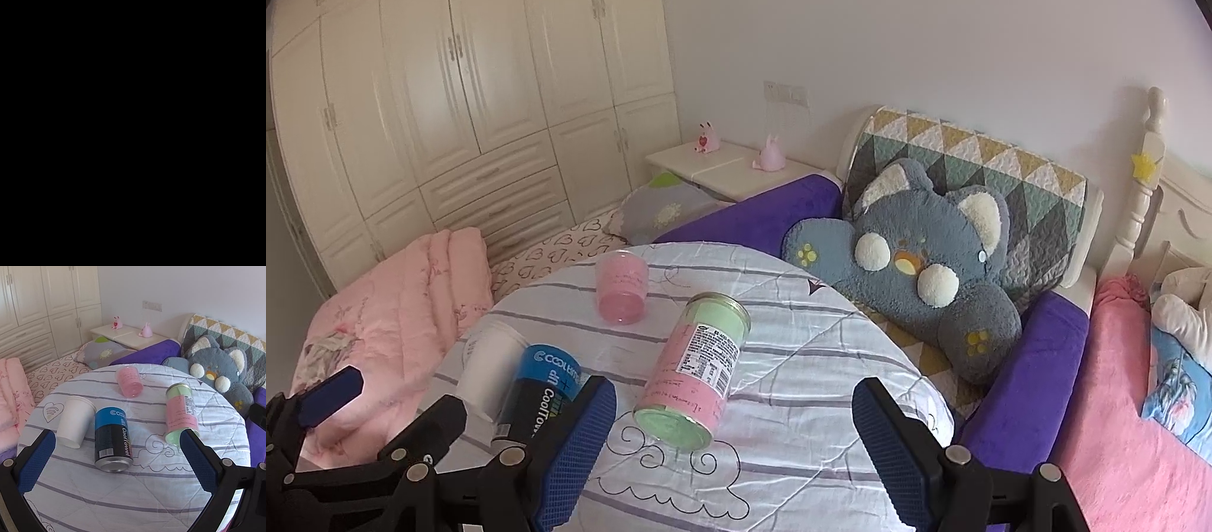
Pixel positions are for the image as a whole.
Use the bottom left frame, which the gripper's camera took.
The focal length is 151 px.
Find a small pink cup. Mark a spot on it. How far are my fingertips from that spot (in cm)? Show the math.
Where the fingertips would meet: pixel (116, 426), depth ≈ 13.1 cm
Small pink cup: pixel (128, 381), depth ≈ 37.0 cm
Forward = object depth - fingertip depth = 37.0 - 13.1 = 23.9 cm
Right of the fingertips ≈ 2.9 cm
Down from the fingertips ≈ -4.8 cm
Distance = sqrt(forward^2 + right^2 + down^2) = sqrt(23.9^2 + 2.9^2 + (-4.8)^2) = 24.5 cm
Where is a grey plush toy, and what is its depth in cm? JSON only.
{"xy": [215, 370], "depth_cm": 72.1}
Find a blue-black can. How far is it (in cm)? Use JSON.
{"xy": [113, 439], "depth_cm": 23.5}
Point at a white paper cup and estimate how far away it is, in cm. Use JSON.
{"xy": [76, 420], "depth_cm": 27.8}
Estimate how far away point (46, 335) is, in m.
1.686
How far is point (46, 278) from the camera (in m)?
1.301
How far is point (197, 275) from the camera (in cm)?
79.2
